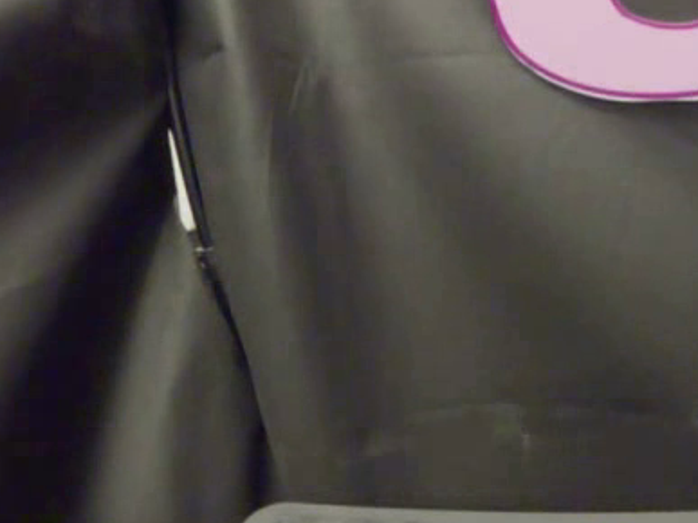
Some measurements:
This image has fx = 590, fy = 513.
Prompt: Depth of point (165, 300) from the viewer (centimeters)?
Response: About 47.0 cm.

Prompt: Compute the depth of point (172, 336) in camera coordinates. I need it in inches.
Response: About 18.4 in.

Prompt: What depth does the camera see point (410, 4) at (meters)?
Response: About 0.462 m.

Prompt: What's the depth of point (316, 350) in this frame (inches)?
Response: About 19.4 in.

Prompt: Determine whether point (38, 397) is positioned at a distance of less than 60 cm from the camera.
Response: Yes.

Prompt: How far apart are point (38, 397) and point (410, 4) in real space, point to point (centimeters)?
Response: About 45.4 cm.

